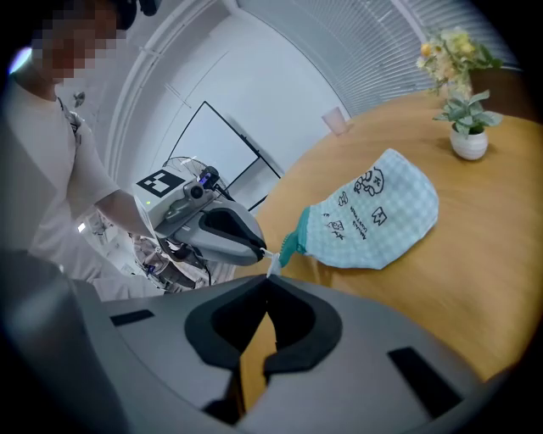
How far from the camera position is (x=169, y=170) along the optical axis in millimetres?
166

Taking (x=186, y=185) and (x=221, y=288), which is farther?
(x=186, y=185)

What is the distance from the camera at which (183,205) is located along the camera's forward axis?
0.486ft

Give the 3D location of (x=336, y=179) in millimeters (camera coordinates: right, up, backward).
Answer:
(154, 82, -275)

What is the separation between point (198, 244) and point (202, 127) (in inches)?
69.12

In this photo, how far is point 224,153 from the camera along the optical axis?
147.0cm

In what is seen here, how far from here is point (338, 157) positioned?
331 millimetres

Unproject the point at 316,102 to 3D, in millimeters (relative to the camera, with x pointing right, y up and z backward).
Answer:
(543, 1331, -1187)

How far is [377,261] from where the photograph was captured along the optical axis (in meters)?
0.111

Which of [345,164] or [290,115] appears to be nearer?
[345,164]

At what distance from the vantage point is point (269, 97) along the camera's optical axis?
4.085 ft

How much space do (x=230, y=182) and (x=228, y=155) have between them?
1.205 ft

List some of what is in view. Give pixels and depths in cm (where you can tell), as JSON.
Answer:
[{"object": "light-blue checked pouch", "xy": [373, 221]}, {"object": "small potted plant", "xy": [467, 127]}, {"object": "pale cup", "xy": [337, 124], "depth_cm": 41.3}]

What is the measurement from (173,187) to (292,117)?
5.658 ft

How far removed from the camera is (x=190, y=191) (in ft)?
0.511

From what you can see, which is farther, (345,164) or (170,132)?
(170,132)

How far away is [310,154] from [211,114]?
140.8cm

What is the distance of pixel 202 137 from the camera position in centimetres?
136.1
